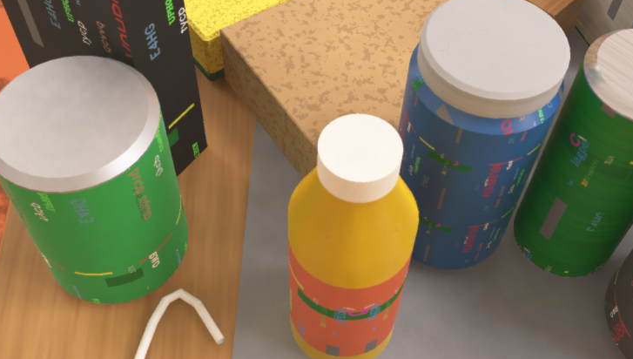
Query: How far from the camera would you say the can @ (606, 151) is? I need it in cm. Return JSON.
Result: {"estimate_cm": 31.4}
Query: Camera distance of the bottle @ (350, 243)? I need it in cm. Return JSON.
Result: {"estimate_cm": 28.2}
Query: How far is the spot at (63, 16) from me, looking through this camera? I need it in cm. Return JSON.
Result: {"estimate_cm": 35.6}
Query: Looking at this photo, would you say the spot at (521, 213) is nearer to the camera than the jar @ (476, 120)? Return JSON.
Result: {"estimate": false}
Query: what depth is the spot at (347, 275) at
I need it in cm. Return JSON.
Result: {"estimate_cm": 29.2}
Query: I'd like the distance from the camera to the spot at (542, 184). I need it in cm. Return JSON.
Result: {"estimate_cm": 36.3}
